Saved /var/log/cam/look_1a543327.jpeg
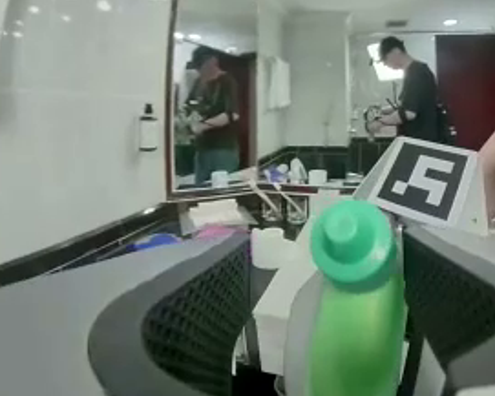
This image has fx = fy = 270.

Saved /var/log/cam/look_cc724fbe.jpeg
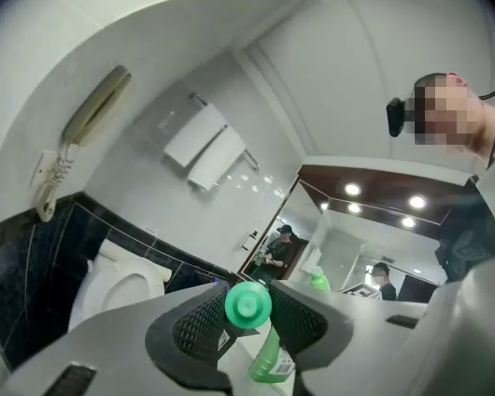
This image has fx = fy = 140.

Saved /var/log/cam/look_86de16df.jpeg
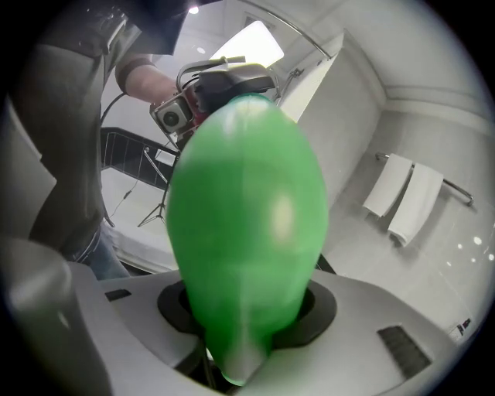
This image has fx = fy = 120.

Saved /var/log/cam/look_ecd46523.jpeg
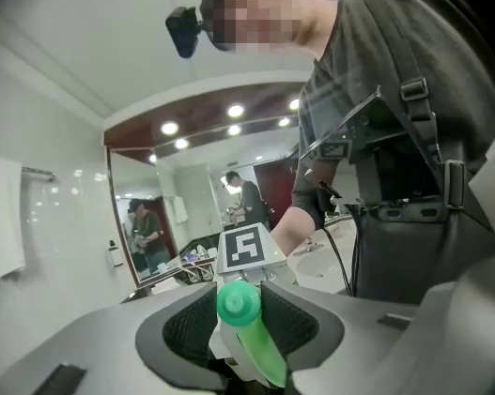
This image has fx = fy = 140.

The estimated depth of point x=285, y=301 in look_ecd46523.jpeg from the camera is 0.07 m.
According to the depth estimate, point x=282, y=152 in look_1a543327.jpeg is 2.54 m from the camera.
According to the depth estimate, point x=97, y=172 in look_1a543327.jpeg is 0.88 m from the camera.
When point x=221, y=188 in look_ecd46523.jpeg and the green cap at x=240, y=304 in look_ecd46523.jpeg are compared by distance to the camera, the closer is the green cap at x=240, y=304 in look_ecd46523.jpeg.
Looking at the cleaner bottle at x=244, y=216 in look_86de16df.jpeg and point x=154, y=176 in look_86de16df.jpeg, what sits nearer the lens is the cleaner bottle at x=244, y=216 in look_86de16df.jpeg.
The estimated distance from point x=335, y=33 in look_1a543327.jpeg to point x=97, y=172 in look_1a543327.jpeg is 2.21 m.
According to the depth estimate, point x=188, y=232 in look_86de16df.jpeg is 0.05 m from the camera.
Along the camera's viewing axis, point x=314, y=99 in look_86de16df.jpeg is 0.41 m out.
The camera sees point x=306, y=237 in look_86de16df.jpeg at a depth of 0.05 m.
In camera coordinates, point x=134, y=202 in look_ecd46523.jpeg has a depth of 0.98 m.
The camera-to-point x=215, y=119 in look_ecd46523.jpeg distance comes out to 1.01 m.
